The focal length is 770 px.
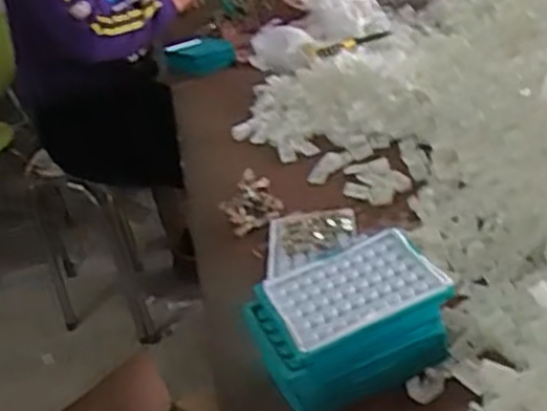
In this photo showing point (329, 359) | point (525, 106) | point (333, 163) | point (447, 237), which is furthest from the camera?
point (333, 163)

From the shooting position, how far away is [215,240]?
3.054 ft

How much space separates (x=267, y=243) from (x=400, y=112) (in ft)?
1.085

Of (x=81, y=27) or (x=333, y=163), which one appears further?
(x=81, y=27)

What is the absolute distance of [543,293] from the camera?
0.579 metres

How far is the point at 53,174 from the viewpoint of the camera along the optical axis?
198.0 centimetres

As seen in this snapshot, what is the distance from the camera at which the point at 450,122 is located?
3.340ft

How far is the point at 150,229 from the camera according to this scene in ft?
8.795

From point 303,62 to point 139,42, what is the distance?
1.666 feet

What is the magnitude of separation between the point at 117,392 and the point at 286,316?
93.6 centimetres

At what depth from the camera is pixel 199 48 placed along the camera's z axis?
1.603 metres

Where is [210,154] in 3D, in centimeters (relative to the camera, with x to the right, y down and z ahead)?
(-9.5, -7.6, 115.7)

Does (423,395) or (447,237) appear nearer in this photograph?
(423,395)

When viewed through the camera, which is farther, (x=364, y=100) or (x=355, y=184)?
(x=364, y=100)

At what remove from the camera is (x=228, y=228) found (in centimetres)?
92.1

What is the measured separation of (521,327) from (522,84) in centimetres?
40.7

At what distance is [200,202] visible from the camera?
3.359ft

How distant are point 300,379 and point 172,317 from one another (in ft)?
5.407

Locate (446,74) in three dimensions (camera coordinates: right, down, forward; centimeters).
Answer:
(25.8, -19.4, 112.8)

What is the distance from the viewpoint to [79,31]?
166.4 cm

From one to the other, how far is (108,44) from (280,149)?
77.2 centimetres

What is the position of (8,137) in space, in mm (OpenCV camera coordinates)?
(-833, -214, 2464)

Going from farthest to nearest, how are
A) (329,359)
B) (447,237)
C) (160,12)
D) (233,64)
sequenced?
(160,12) → (233,64) → (447,237) → (329,359)
